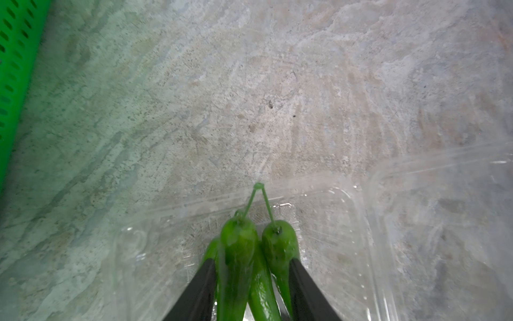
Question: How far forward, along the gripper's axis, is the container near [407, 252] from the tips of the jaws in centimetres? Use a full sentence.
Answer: Depth-wise, along the approach, the container near [407, 252] lies in front of the fingers by 4.6 cm.

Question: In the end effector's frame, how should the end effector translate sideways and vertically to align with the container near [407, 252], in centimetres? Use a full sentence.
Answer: It's 13.8 cm to the right and 5.0 cm down in the gripper's frame.

